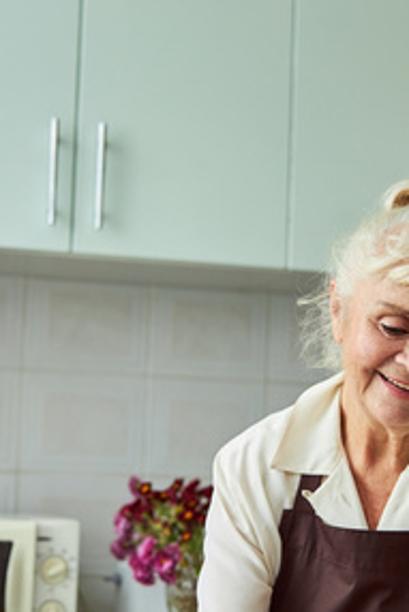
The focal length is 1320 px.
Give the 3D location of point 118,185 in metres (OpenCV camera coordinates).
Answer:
(-0.16, -0.23, 2.55)

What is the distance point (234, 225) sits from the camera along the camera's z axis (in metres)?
2.60

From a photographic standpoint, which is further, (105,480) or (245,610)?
(105,480)

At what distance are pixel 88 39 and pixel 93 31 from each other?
19 millimetres

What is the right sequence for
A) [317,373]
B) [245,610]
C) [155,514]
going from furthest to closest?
1. [317,373]
2. [155,514]
3. [245,610]

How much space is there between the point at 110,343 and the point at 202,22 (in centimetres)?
73

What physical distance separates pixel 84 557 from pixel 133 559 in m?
0.37

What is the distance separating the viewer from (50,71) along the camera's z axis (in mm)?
2534

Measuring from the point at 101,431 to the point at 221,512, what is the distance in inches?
49.8

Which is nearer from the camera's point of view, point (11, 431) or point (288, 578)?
point (288, 578)

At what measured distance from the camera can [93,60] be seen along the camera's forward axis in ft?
8.38

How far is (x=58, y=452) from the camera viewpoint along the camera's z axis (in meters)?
2.86

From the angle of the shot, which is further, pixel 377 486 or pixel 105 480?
pixel 105 480

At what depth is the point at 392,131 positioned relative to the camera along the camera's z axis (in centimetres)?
269

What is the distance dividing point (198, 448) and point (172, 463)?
0.07 m

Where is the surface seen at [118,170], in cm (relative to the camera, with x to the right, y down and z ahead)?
(-16, -26, 255)

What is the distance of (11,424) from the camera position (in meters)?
2.84

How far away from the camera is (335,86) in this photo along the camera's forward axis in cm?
268

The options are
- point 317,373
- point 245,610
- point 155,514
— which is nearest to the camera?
point 245,610

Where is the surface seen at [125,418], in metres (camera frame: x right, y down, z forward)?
(-0.17, 0.25, 2.91)

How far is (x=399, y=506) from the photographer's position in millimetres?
1662

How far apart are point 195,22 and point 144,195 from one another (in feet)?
1.19

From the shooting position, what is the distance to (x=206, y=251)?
102 inches
